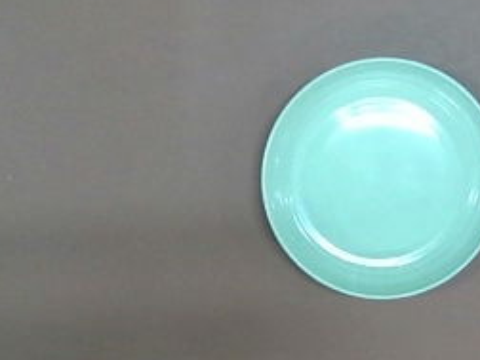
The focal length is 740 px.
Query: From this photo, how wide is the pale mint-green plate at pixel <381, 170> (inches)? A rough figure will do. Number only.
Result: 8
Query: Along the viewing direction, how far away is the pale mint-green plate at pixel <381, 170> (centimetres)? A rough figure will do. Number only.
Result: 62
